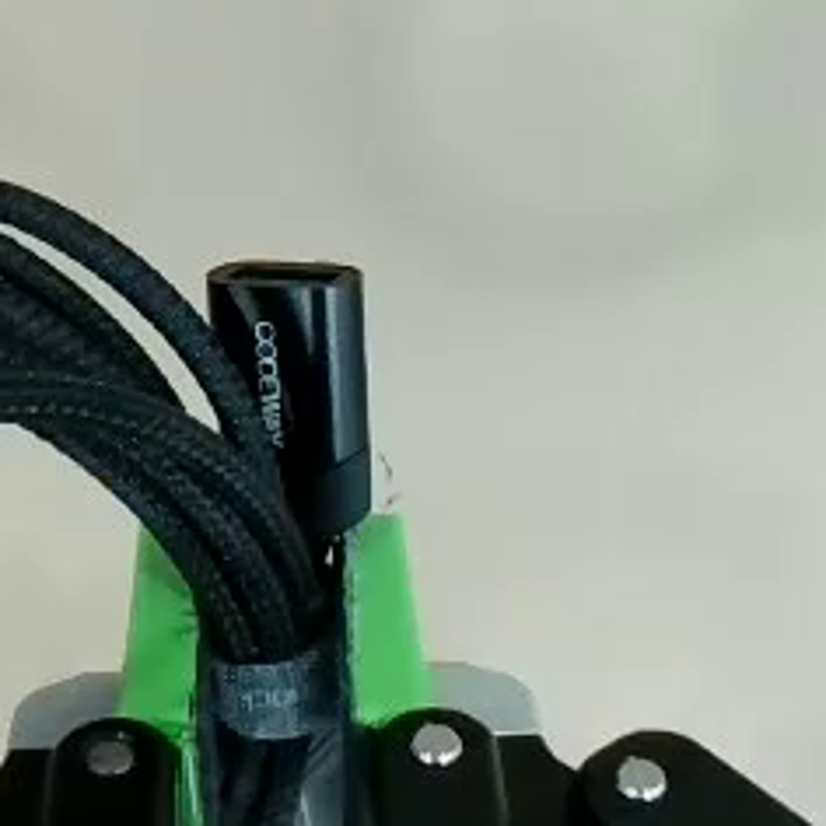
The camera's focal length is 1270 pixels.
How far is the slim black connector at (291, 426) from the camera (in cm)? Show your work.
Physical size ≈ 2.8 cm
Edges: (284, 265), (296, 516)
Size in pixels = √((296 - 284)² + (516 - 265)²) = 251 px
Distance = focal length · physical size / size in pixels = 1270 · 2.8 / 251 = 14.2 cm
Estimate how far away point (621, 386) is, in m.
0.346
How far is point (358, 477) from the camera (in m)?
0.140
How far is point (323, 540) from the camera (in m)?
0.141
